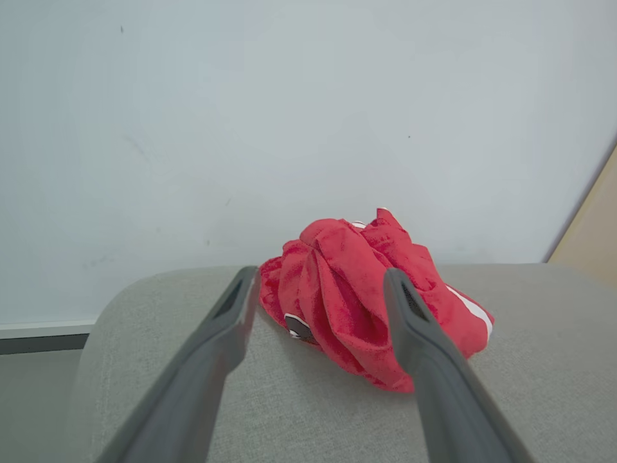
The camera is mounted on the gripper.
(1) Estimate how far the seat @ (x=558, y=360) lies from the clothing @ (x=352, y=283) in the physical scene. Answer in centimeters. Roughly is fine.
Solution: 29 centimetres.
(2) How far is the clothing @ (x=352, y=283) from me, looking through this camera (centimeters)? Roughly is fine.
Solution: 23 centimetres.
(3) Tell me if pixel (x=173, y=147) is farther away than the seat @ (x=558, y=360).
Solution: Yes.
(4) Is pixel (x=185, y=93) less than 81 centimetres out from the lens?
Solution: Yes.
